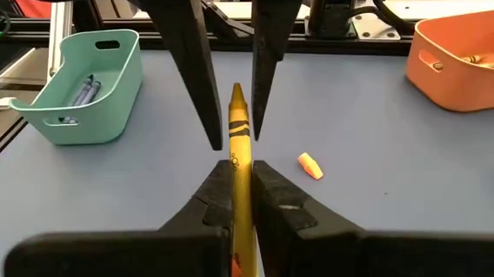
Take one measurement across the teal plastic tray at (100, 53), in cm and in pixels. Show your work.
Physical size ≈ 16.2 cm
Opposite edges: (48, 138), (136, 33)
Apparent size = √((136 − 48)² + (138 − 33)²) = 137 px
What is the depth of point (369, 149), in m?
0.27
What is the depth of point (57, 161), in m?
0.29
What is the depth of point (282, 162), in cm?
26.3
